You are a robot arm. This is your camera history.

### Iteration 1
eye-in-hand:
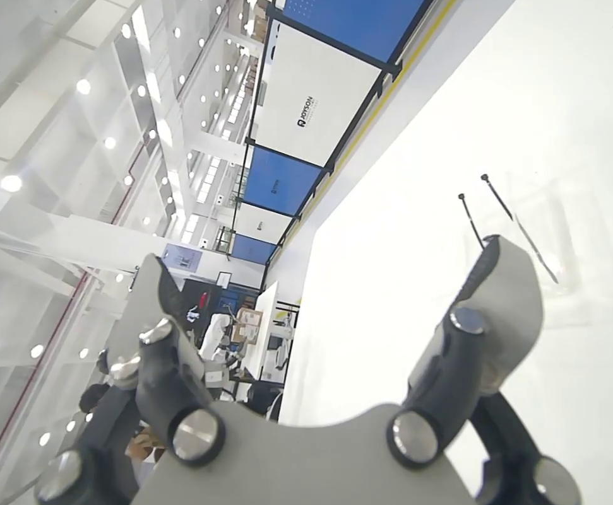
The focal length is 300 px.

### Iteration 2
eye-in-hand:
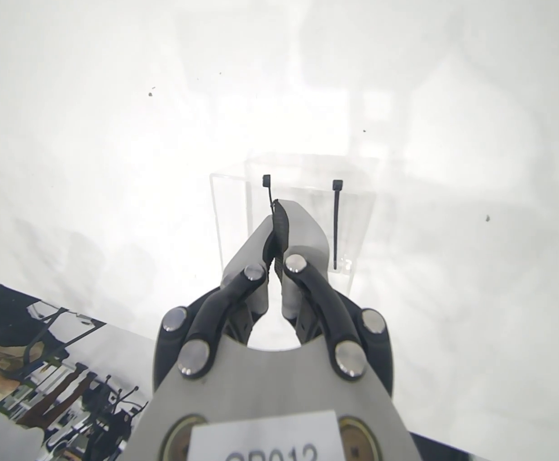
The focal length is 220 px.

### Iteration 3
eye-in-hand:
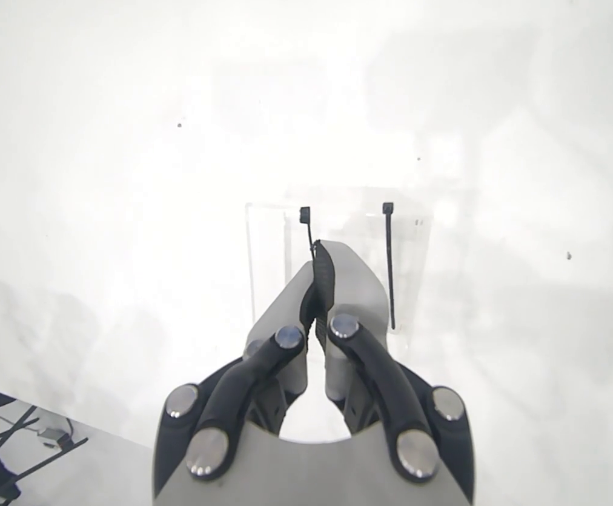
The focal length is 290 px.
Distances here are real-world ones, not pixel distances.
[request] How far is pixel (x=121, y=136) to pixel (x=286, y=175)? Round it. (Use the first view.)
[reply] Approximately 3.1 m.

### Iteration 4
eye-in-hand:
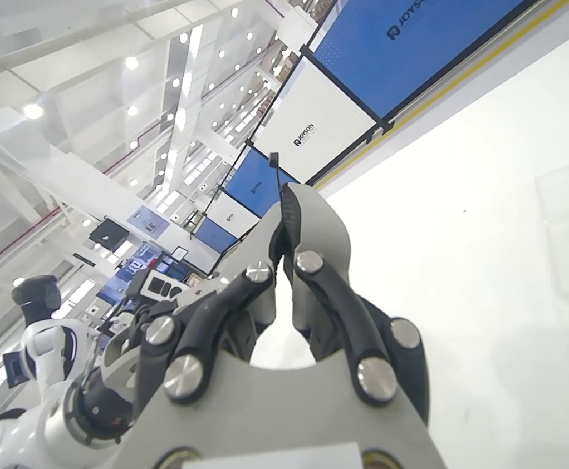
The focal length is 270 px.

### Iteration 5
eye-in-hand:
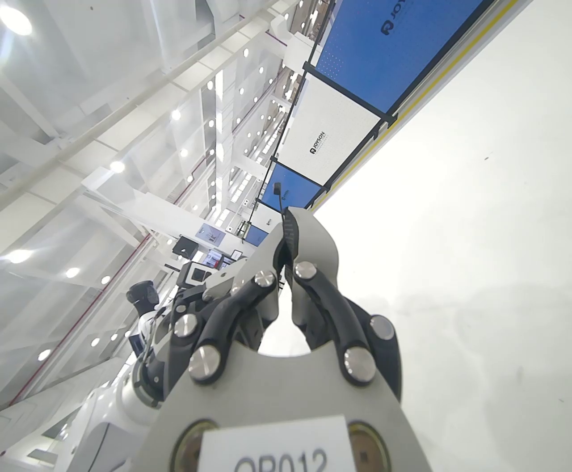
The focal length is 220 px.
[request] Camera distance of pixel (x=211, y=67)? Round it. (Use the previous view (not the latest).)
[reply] 5.6 m or so.
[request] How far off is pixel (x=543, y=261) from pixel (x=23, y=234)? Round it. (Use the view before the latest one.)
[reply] approx 6.9 m
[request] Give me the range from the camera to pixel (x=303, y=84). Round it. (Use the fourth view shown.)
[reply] Estimated at 2.3 m.
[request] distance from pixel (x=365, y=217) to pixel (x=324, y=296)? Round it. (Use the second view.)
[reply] They're about 0.1 m apart.
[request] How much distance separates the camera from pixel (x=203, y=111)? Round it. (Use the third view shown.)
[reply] About 0.2 m.
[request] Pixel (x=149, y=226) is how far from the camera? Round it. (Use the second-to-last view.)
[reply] It's 4.4 m away.
